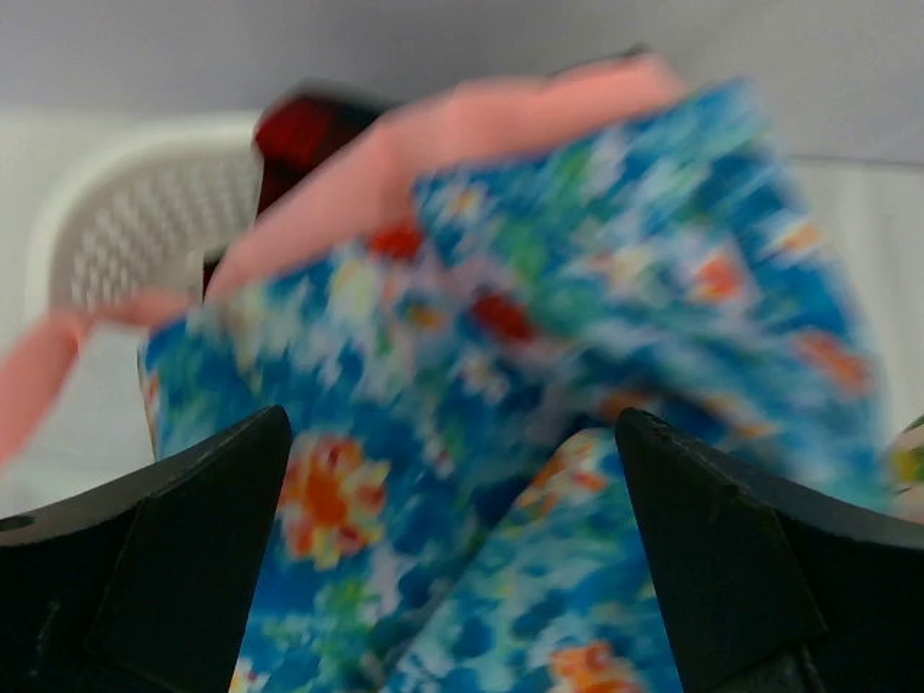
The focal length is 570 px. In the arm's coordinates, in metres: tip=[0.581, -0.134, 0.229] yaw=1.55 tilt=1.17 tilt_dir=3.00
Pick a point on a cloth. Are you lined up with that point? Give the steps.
Cloth: pixel (430, 383)
Where the gripper would land, going straight down: (420, 445)
Gap right in the image ≈ 0.003 m
Gap up in the image ≈ 0.022 m
Image right, in the arm's axes = (cos(yaw), sin(yaw)) = (cos(1.55), sin(1.55)) = (0.021, 1.000)
Image up, in the arm's axes = (-sin(yaw), cos(yaw)) = (-1.000, 0.021)
Move = gap right * image right + gap up * image up = 0.003 * (0.021, 1.000) + 0.022 * (-1.000, 0.021) = (-0.022, 0.003) m
Goal = tip + move = (0.581, -0.134) + (-0.022, 0.003) = (0.559, -0.131) m
Length of the move = sqrt((-0.022)^2 + 0.003^2) = 0.022 m
Lined up (within 0.02 m)? 0.022 >= 0.02, so no
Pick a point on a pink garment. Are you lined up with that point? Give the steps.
Pink garment: pixel (361, 198)
Where the gripper would land, going straight down: (420, 445)
Gap right in the image ≈ -0.025 m
Gap up in the image ≈ 0.099 m
Image right, in the arm's axes = (cos(yaw), sin(yaw)) = (cos(1.55), sin(1.55)) = (0.021, 1.000)
Image up, in the arm's axes = (-sin(yaw), cos(yaw)) = (-1.000, 0.021)
Move = gap right * image right + gap up * image up = -0.025 * (0.021, 1.000) + 0.099 * (-1.000, 0.021) = (-0.100, -0.023) m
Goal = tip + move = (0.581, -0.134) + (-0.100, -0.023) = (0.481, -0.157) m
Length of the move = sqrt((-0.100)^2 + (-0.023)^2) = 0.103 m
Lined up (within 0.02 m)? 0.103 >= 0.02, so no
